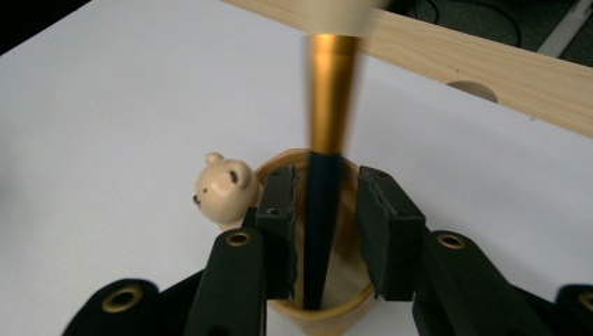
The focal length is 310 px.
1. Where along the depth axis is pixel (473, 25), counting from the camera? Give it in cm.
Around 134.2 cm.
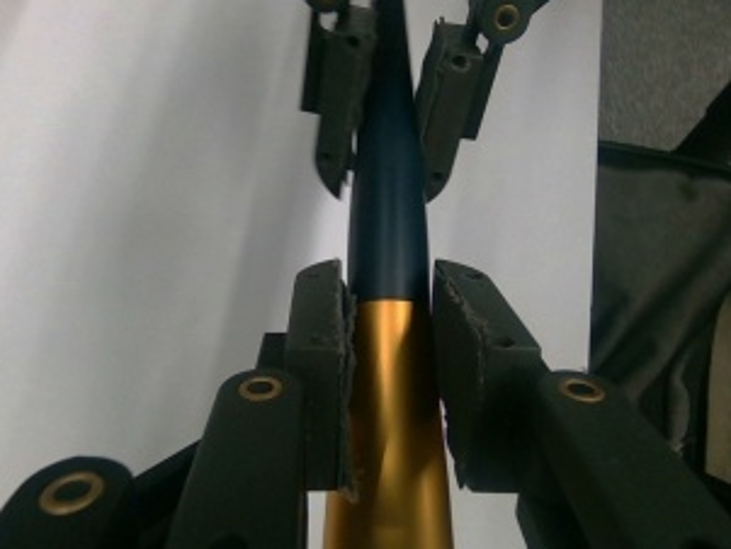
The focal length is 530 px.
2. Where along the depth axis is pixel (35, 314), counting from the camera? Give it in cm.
Around 20.1 cm.
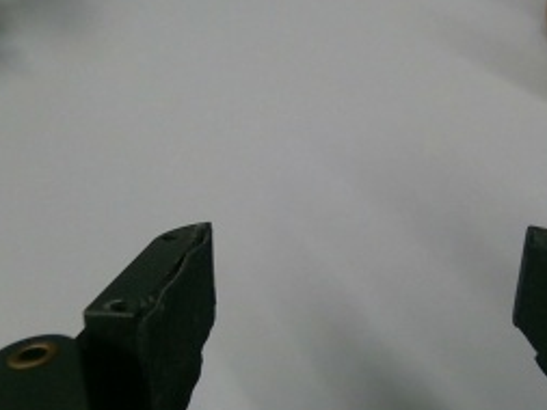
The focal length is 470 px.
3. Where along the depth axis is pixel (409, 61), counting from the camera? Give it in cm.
Around 22.6 cm.
